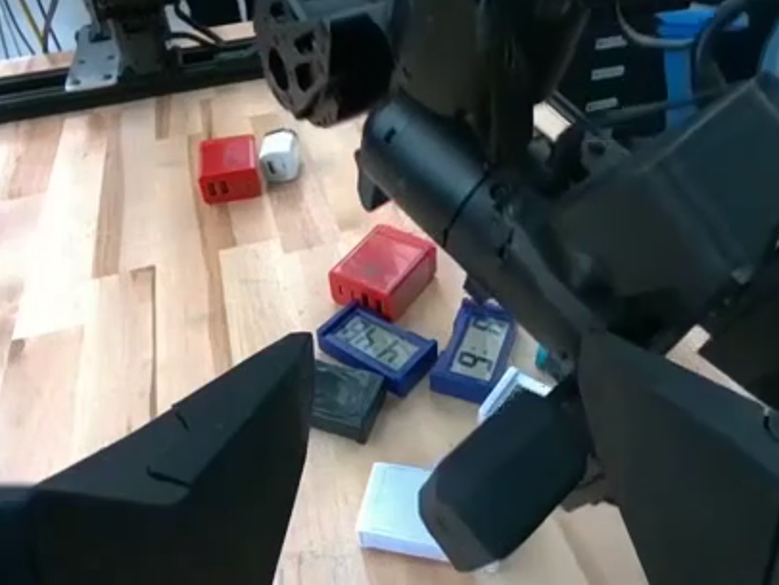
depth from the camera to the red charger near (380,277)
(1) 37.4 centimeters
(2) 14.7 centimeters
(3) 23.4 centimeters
1
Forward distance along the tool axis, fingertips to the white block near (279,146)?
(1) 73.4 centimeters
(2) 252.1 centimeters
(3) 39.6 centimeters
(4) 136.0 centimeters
3
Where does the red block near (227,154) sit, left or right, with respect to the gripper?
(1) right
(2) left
2
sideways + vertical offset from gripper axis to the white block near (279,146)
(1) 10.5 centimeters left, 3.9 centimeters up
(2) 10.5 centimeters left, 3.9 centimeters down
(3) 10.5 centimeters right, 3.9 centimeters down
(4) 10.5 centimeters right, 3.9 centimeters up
2
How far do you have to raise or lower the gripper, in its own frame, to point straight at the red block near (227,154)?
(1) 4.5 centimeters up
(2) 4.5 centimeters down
2
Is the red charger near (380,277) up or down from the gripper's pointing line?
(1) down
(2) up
1
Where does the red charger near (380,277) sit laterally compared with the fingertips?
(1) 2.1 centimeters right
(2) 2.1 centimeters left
2
